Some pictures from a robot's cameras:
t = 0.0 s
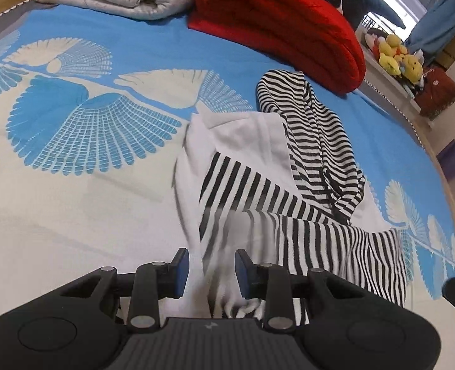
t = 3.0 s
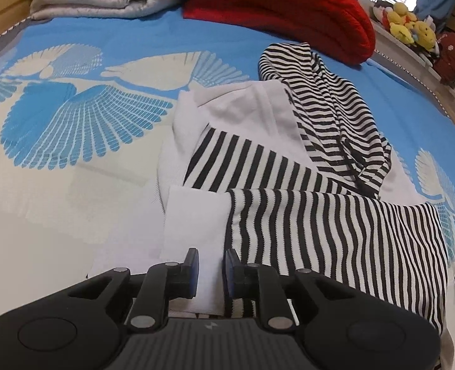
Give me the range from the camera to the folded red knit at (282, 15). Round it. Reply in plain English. 50 cm or so.
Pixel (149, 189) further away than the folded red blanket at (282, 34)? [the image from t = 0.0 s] no
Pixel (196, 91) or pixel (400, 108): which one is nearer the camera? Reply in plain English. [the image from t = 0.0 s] Pixel (196, 91) is closer to the camera.
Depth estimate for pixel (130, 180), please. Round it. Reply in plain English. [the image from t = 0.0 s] Estimated at 25 cm.
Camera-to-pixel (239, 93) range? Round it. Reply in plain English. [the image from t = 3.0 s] 28 cm.
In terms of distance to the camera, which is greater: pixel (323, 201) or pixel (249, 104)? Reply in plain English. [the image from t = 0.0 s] Probably pixel (249, 104).
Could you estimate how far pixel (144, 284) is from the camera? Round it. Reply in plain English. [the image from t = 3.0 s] Pixel (144, 284) sits about 8 cm away.
